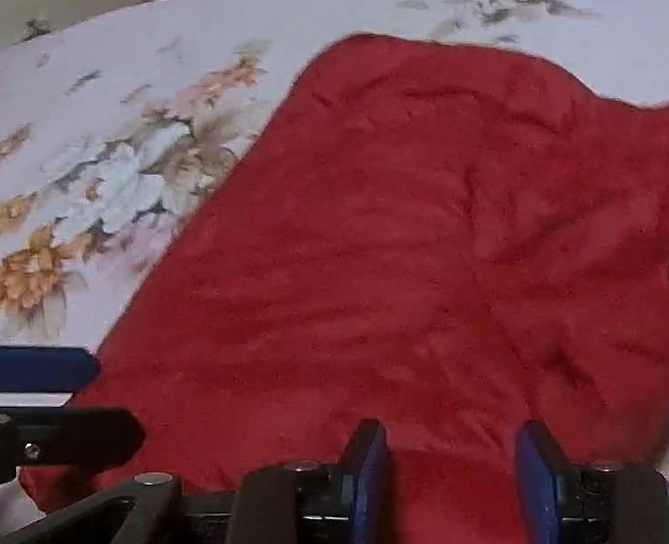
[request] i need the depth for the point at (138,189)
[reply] Estimated at 443 mm.
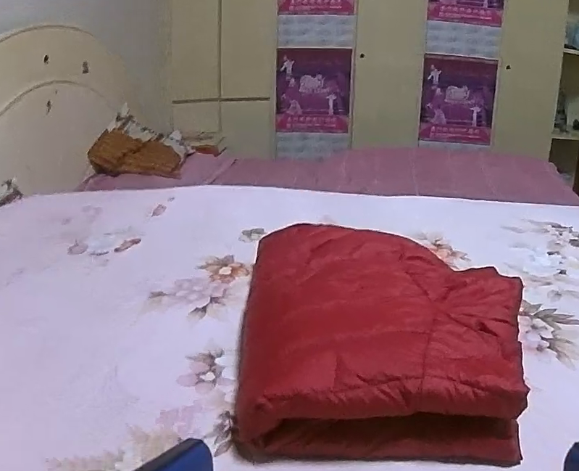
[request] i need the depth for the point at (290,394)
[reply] Estimated at 389 mm.
